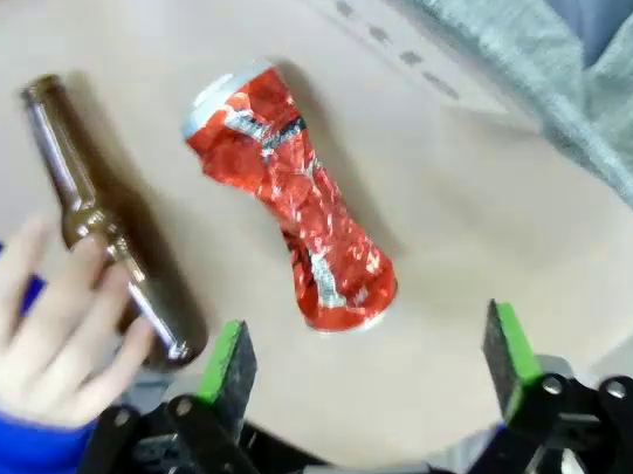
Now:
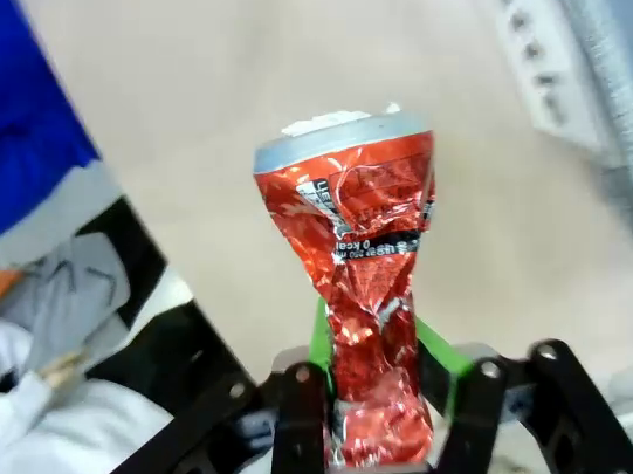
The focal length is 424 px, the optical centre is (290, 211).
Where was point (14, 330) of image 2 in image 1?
hidden
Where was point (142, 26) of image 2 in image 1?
[33, 173]
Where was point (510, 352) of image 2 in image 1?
[546, 333]
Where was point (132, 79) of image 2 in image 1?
[52, 224]
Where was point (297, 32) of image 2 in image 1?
[157, 118]
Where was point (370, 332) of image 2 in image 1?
moved
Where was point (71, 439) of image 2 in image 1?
out of view
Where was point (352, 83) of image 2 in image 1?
hidden
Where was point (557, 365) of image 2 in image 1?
on the gripper
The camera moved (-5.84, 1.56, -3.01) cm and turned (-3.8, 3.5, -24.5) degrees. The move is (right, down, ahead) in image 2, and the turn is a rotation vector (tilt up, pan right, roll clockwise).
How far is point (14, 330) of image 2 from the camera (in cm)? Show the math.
In image 1: hidden, so can't triangulate
Depth by eye ~ 74.3 cm
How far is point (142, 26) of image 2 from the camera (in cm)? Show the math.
In image 1: (33, 173)
Lens distortion: too large to triangulate
Depth by eye ~ 27.8 cm
